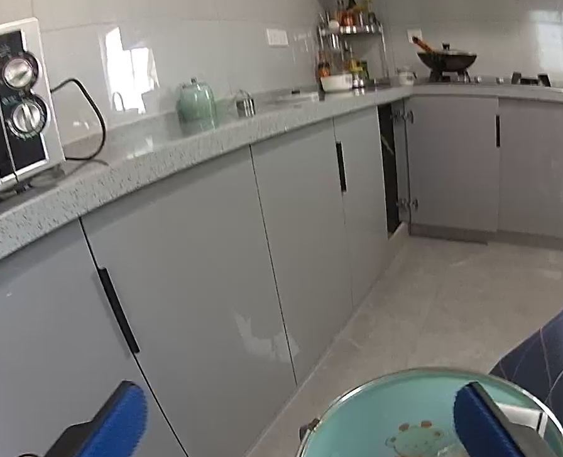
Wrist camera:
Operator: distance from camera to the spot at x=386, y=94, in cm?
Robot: 142.2 centimetres
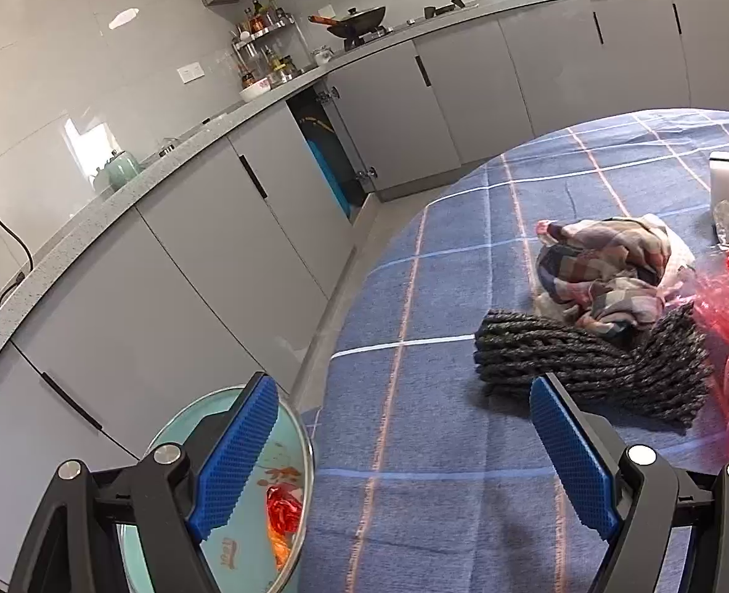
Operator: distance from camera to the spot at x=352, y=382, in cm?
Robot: 23.9 centimetres
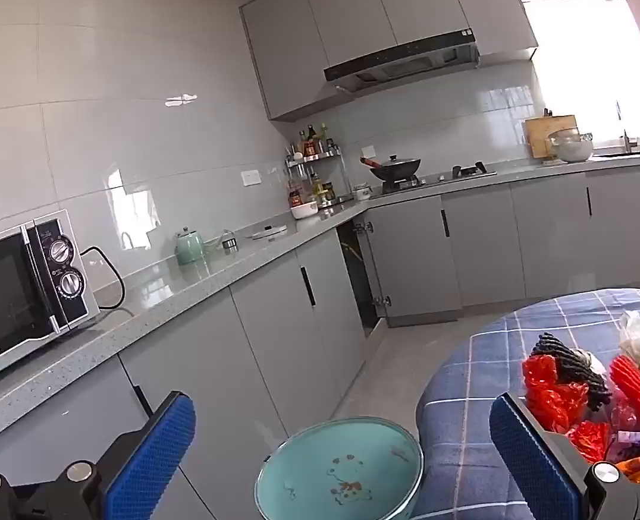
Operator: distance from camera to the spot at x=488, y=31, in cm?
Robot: 165.8 centimetres
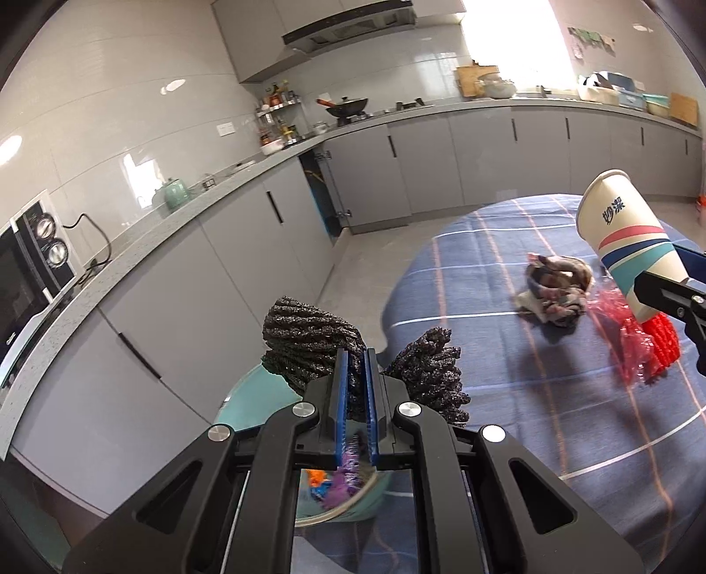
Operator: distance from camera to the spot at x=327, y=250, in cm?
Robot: 152.3 centimetres
